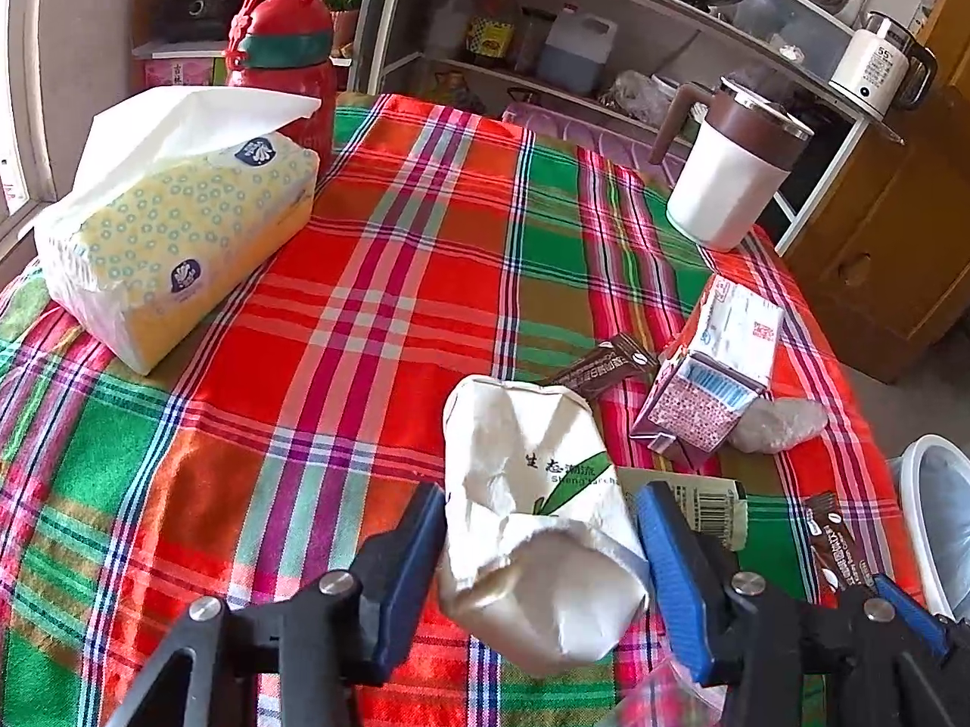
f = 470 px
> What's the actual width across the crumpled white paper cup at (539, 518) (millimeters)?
About 42 millimeters
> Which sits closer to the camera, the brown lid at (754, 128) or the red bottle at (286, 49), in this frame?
The red bottle
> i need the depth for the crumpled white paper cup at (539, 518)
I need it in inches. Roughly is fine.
About 4 inches
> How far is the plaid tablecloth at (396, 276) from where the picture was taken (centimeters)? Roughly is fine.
About 23 centimeters
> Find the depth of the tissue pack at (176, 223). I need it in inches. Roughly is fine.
About 6 inches
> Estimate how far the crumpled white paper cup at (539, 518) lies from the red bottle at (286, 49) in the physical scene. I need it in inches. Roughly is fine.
About 11 inches
